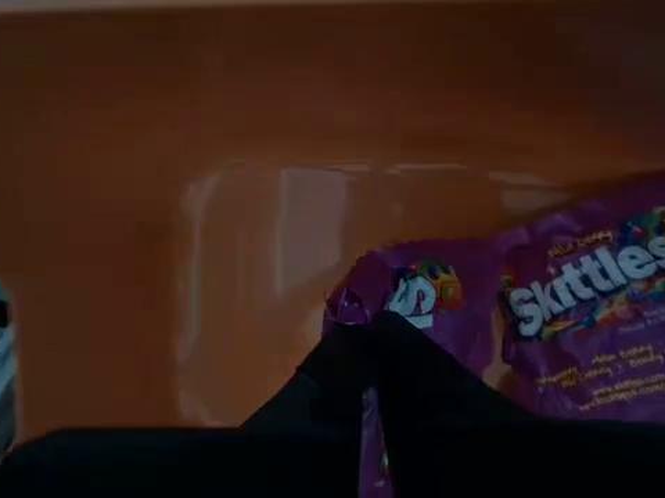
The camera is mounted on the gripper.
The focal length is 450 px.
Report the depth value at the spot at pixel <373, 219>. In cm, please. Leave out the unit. 18.1
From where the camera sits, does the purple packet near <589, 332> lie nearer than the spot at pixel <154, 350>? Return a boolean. True
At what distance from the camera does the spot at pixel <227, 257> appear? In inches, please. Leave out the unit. 7.8
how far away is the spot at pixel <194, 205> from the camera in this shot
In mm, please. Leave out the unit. 191
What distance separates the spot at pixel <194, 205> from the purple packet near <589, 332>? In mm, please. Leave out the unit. 156
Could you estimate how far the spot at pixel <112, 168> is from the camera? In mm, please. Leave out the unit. 147
